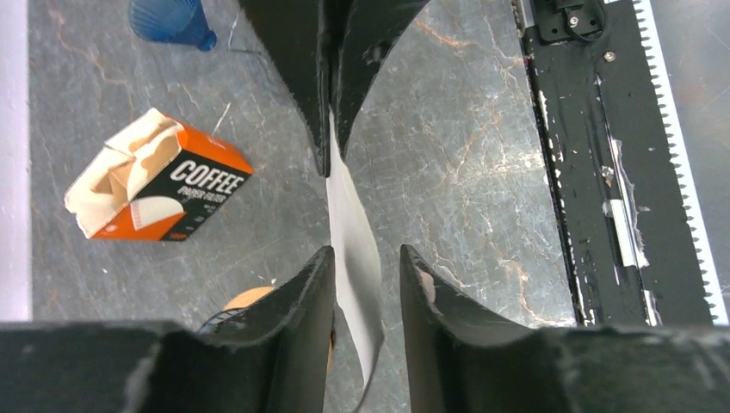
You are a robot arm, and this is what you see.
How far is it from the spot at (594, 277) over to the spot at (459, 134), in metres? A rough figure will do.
0.21
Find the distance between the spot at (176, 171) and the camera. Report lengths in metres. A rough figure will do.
0.36
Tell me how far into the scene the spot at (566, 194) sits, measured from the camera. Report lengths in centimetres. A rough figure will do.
40
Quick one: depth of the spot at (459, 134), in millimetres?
428
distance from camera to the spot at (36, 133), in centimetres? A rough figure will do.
55
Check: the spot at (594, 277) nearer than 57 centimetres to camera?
yes
